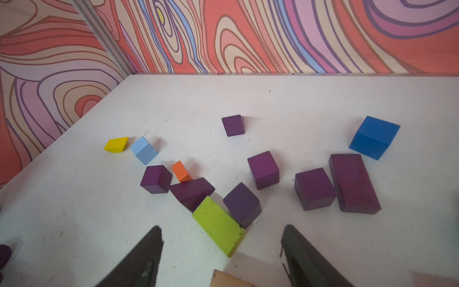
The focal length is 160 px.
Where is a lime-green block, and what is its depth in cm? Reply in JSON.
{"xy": [225, 231], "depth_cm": 17.8}
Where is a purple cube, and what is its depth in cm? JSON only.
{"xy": [241, 201], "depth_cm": 17.7}
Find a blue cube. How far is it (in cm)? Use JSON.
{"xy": [376, 132], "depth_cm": 17.9}
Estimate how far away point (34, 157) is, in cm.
46.9
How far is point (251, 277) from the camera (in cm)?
16.0
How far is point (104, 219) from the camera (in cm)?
25.1
